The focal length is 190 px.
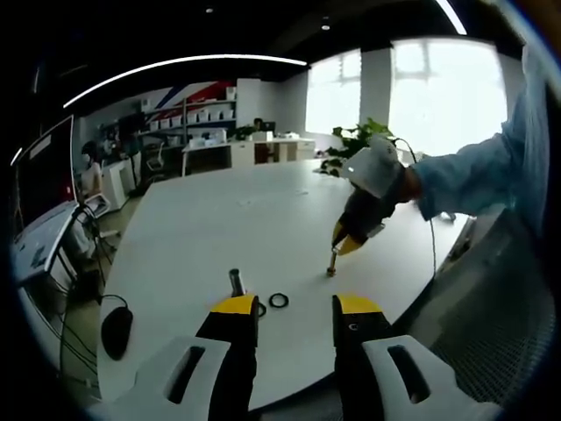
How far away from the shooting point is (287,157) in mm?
3776

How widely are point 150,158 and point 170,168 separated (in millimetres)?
751

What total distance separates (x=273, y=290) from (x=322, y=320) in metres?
0.108

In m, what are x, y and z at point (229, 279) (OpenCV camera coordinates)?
(-0.127, 0.131, 0.341)

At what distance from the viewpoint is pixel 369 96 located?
8.228 feet

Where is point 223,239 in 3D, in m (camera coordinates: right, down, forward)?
(-0.180, 0.068, 0.461)

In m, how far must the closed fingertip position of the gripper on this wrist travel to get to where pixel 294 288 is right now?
0.225

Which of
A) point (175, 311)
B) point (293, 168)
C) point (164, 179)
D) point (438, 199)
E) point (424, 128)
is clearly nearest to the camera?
point (438, 199)

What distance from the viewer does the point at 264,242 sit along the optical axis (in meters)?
0.459

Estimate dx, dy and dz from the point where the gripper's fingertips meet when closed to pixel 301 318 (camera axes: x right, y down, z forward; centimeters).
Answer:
(1.7, 12.2, 14.6)

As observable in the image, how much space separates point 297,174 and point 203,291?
833 mm

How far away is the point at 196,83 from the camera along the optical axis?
4050 millimetres

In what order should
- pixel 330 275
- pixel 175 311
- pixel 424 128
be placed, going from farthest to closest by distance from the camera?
pixel 424 128 → pixel 330 275 → pixel 175 311

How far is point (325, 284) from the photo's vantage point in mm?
339

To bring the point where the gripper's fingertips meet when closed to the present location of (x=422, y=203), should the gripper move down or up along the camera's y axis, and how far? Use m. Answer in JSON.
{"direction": "up", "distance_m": 0.069}

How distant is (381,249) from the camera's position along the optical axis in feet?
1.430

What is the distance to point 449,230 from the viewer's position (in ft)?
1.690

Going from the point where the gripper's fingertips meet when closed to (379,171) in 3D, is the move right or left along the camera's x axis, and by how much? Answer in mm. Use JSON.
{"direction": "right", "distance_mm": 118}

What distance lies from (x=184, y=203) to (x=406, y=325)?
80.5 centimetres

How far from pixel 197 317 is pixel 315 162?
1.290 meters

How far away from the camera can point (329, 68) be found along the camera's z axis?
10.641 ft

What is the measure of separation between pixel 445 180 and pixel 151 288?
0.580 m

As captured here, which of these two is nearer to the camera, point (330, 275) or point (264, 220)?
point (330, 275)

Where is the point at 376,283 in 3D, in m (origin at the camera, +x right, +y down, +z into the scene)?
(0.173, 0.143, 0.334)

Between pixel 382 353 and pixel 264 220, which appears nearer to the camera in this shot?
pixel 382 353

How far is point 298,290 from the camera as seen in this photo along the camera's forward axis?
1.067 ft

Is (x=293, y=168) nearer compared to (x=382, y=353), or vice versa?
(x=382, y=353)
